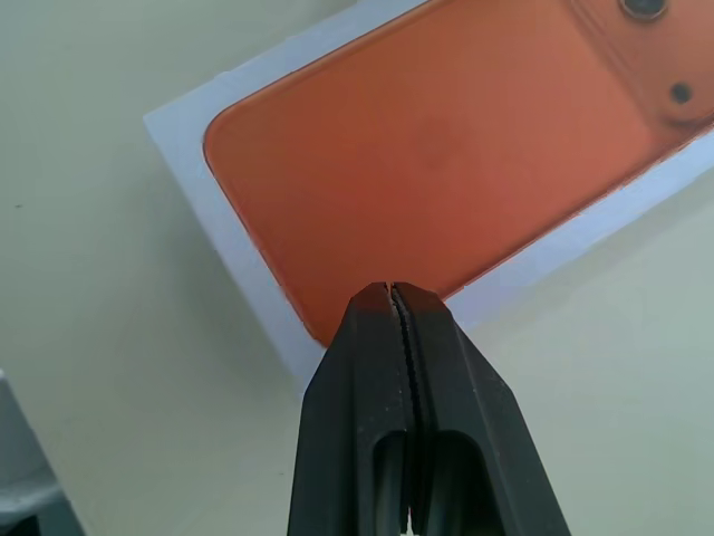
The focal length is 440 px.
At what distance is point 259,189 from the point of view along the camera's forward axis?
10.7cm

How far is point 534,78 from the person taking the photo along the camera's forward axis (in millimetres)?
115

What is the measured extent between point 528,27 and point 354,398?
112mm

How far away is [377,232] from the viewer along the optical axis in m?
0.107

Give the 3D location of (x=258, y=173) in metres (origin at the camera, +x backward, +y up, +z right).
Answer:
(-0.107, 0.023, -0.023)

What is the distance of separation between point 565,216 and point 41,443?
16.2 cm

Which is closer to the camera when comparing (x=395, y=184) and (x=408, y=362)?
(x=408, y=362)

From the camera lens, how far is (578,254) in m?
0.113

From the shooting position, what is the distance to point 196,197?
0.107 metres

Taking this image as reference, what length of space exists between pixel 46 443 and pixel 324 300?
101 millimetres

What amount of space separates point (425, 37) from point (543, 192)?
5.2cm

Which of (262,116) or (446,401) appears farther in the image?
(262,116)

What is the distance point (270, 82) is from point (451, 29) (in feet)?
0.166

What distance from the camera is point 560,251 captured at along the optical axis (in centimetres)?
11.2

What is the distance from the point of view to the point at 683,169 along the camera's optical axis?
0.120 m

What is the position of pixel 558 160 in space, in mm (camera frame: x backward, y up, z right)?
(-112, 27, 53)

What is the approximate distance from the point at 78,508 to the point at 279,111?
0.128m

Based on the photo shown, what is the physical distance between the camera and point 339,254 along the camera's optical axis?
0.106 metres

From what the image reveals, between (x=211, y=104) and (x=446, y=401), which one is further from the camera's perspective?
(x=211, y=104)

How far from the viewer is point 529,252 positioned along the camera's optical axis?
0.110 metres

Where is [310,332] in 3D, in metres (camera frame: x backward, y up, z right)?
(-0.104, -0.015, -0.010)
